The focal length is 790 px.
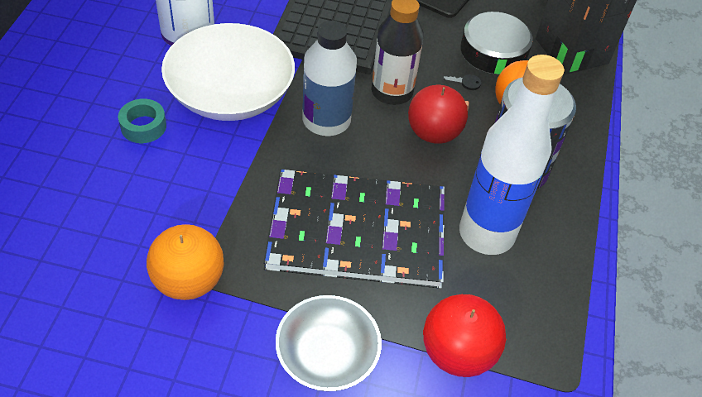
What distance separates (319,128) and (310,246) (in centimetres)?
16.2

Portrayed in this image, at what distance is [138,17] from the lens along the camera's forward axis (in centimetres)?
99.6

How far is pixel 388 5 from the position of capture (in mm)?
1021

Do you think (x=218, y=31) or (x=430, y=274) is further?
(x=218, y=31)

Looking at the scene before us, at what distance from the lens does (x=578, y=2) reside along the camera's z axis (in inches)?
36.08

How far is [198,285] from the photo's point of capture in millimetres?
715

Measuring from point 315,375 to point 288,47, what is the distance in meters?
0.427

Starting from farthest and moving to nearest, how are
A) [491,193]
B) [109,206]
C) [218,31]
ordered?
[218,31] → [109,206] → [491,193]

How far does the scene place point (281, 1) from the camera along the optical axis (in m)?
1.036

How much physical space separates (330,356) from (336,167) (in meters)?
0.229

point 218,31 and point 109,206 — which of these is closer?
point 109,206

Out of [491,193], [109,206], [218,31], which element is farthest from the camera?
[218,31]

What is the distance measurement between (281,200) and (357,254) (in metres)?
0.101

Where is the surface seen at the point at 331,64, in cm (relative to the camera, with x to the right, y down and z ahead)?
(-2.0, -13.9, 81.6)

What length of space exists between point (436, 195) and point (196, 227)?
257mm

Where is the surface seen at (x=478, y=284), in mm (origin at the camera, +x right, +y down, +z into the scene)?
(126, 85, 785)

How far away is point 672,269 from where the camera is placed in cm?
177.7

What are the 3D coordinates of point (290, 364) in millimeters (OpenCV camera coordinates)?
(-54, 148, 706)

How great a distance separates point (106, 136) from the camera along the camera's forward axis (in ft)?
2.863

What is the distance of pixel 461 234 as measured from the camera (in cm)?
81.8

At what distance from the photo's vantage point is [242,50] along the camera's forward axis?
3.100 ft

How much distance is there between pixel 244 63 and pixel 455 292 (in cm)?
38.2
